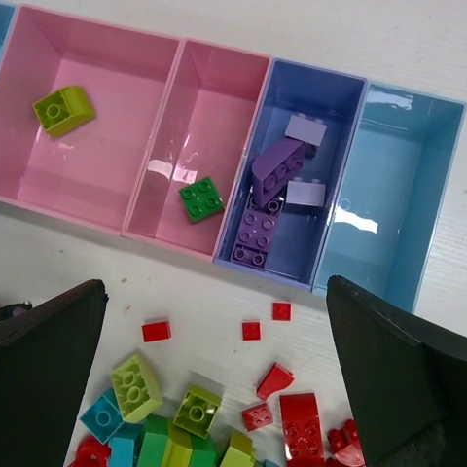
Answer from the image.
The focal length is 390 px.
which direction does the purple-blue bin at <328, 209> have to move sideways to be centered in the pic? left
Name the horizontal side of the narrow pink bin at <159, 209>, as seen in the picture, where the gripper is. right
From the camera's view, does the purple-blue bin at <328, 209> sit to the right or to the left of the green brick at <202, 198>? right
